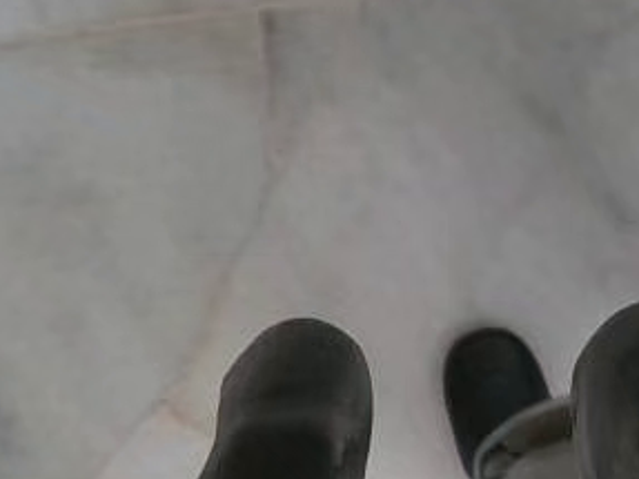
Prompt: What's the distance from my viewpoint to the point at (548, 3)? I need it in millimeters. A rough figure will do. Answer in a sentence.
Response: The camera is 588 millimetres from the point at (548, 3).

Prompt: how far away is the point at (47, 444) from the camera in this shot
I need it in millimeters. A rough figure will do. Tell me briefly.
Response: About 634 millimetres from the camera.

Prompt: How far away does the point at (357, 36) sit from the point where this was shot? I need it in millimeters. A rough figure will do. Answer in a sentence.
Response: It's roughly 604 millimetres from the lens.

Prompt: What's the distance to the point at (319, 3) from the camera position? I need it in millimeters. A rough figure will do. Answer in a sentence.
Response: The camera is 607 millimetres from the point at (319, 3).

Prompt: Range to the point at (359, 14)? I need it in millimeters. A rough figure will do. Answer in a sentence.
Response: Its depth is about 604 millimetres.

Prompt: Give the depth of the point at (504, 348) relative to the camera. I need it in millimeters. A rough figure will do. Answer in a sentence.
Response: The camera is 579 millimetres from the point at (504, 348).

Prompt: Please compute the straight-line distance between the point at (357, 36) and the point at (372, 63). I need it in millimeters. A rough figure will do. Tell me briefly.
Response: 20 millimetres or so.

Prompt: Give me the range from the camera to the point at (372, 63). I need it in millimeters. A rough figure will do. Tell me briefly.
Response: Roughly 603 millimetres.

